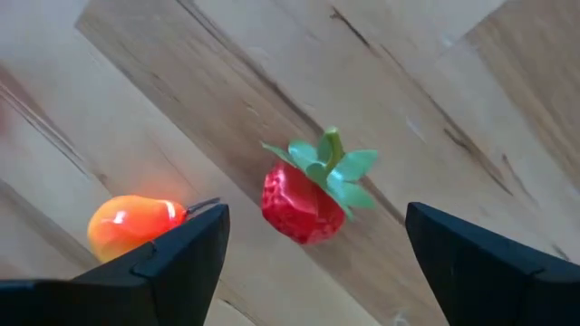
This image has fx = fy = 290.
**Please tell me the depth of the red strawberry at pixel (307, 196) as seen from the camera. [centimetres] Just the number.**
9.6

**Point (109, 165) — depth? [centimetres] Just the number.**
12.8

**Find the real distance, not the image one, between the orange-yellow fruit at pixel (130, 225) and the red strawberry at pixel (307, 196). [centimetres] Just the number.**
7.0

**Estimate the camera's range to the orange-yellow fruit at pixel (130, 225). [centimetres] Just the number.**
11.1

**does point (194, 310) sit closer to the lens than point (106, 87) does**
Yep.

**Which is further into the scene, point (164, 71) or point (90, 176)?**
point (90, 176)

